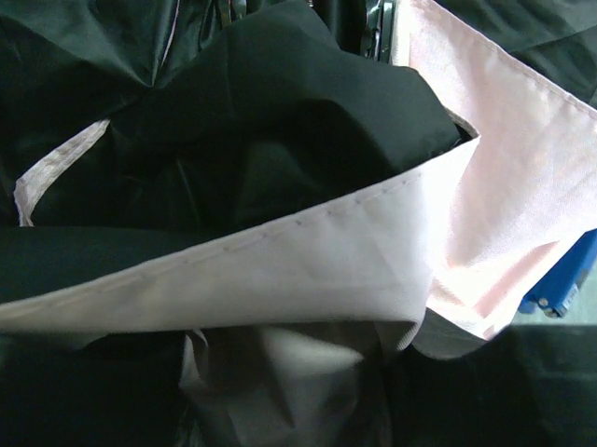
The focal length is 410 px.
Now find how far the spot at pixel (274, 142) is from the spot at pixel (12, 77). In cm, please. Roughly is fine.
Approx. 8 centimetres
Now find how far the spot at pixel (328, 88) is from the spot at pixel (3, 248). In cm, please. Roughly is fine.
Approx. 6 centimetres
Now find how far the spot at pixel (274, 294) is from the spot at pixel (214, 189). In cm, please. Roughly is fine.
Approx. 2 centimetres
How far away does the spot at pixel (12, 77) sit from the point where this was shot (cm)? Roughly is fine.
Approx. 11 centimetres
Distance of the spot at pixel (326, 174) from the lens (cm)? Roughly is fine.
Approx. 7 centimetres
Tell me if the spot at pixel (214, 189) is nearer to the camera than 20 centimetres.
Yes
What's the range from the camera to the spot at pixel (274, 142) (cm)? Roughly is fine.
Approx. 7 centimetres
